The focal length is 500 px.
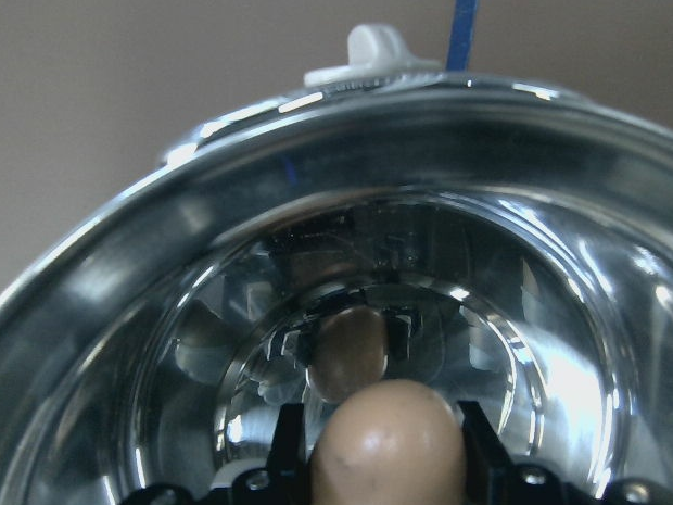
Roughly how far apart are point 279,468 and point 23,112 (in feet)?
0.617

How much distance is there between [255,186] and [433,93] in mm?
39

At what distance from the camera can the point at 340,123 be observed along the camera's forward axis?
0.091 meters

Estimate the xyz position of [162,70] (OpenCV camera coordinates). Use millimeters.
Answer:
(-74, -78, 214)

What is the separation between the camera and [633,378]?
0.602 ft

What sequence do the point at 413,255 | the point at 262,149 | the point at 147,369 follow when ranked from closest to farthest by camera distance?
the point at 262,149 → the point at 147,369 → the point at 413,255

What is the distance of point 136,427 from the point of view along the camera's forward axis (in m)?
0.164

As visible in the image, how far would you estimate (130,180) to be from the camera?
0.221m

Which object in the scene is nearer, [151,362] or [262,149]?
[262,149]

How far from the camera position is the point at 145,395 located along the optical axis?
165 millimetres

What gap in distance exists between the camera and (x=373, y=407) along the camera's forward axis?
0.457 feet

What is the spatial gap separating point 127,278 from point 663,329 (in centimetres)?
16.6

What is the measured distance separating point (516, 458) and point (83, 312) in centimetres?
16.5

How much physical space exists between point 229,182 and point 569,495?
0.099 metres

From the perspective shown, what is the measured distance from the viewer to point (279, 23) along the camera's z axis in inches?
8.44

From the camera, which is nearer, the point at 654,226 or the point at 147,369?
the point at 654,226

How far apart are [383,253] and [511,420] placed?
3.42 inches

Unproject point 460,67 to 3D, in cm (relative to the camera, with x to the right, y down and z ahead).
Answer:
(5.6, -8.3, 22.3)

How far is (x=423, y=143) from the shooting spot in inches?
3.77

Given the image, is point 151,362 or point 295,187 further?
point 151,362

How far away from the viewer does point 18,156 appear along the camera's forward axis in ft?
0.708

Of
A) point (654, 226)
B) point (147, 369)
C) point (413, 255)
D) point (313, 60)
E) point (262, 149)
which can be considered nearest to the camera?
point (262, 149)

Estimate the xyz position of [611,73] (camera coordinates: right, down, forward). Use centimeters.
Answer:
(12.6, -8.2, 22.7)
